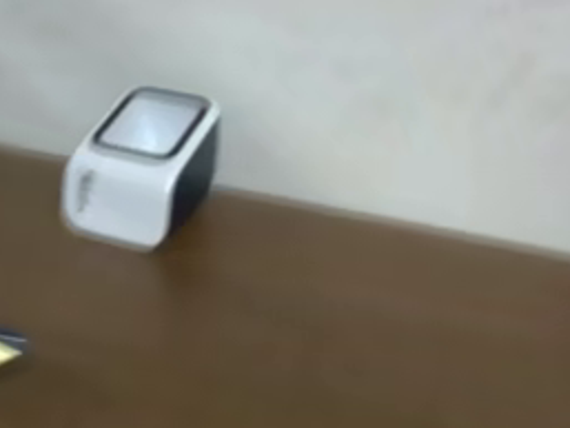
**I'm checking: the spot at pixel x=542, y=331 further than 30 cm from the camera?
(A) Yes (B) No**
(A)

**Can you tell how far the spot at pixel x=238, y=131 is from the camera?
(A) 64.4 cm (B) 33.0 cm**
(A)

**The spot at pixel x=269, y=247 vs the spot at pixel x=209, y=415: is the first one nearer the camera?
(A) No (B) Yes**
(A)

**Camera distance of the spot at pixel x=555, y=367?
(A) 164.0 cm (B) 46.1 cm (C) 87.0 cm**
(B)

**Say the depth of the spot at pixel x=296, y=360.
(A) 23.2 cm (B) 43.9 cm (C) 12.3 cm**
(B)

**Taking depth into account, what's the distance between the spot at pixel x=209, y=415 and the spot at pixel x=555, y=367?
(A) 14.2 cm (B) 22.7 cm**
(B)

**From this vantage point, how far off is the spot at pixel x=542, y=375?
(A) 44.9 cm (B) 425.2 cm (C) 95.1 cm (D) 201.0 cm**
(A)

